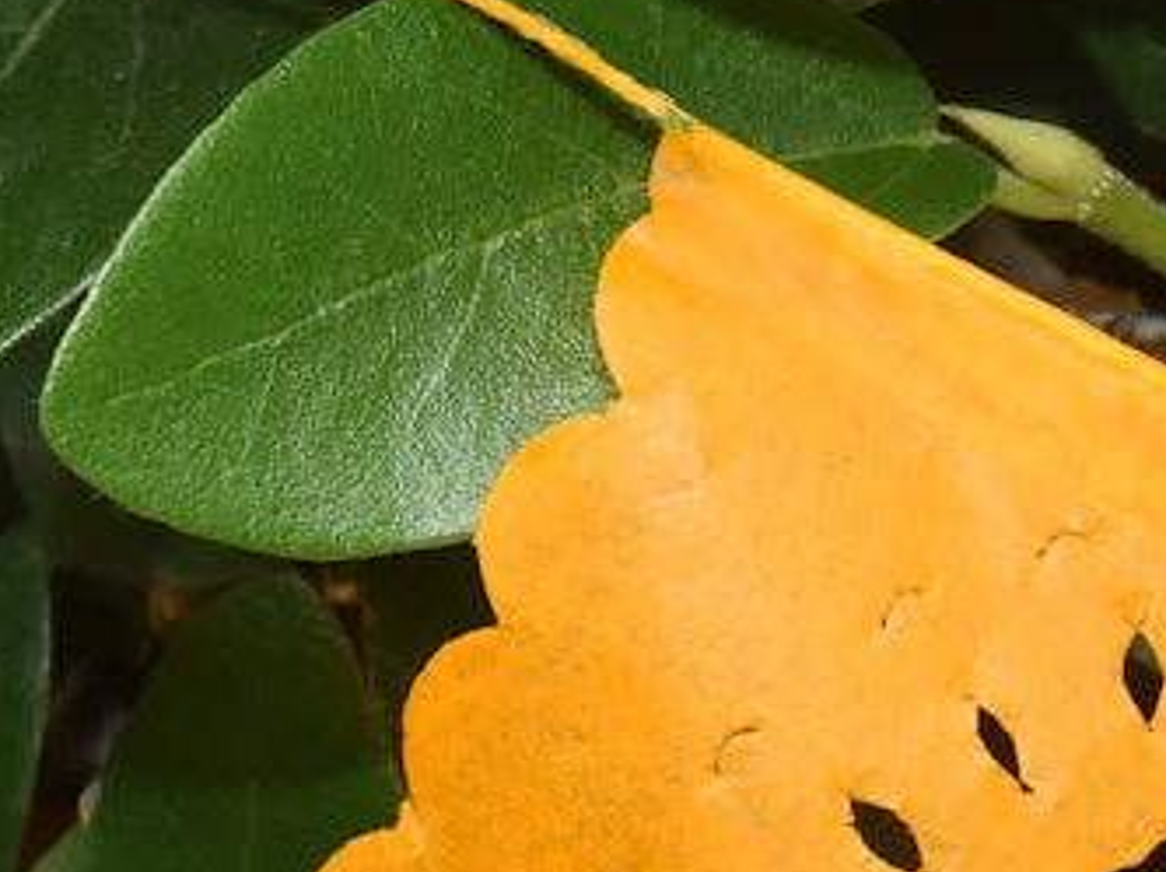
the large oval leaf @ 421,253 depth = 0.387 metres
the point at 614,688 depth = 0.375 metres
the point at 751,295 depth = 0.378 metres
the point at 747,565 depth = 0.374 metres
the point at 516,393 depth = 0.387 metres
